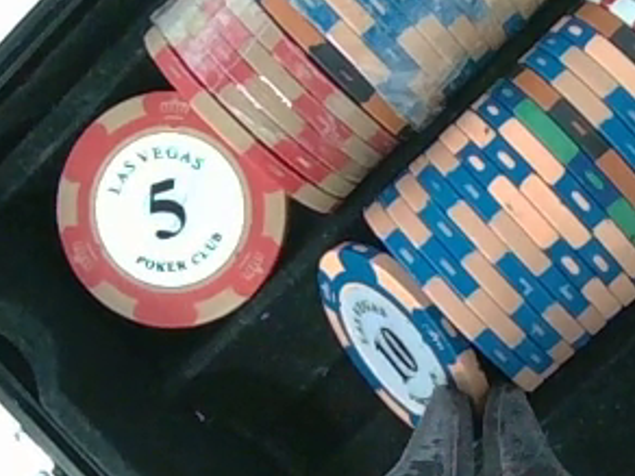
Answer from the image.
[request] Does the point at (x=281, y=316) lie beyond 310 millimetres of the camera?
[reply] no
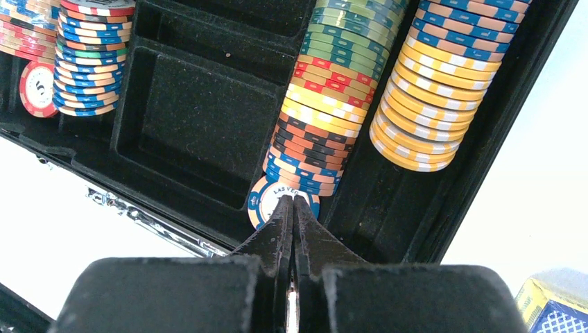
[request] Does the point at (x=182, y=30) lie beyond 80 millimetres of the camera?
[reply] yes
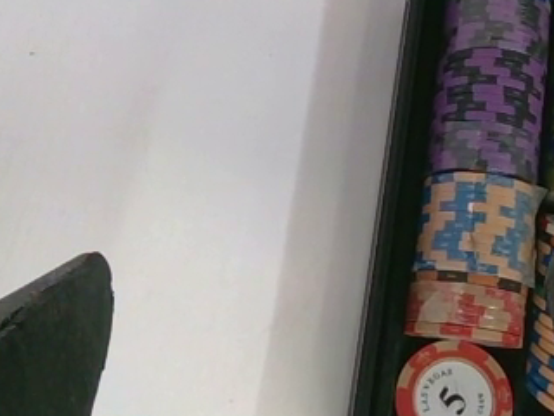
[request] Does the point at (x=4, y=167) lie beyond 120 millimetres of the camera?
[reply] yes
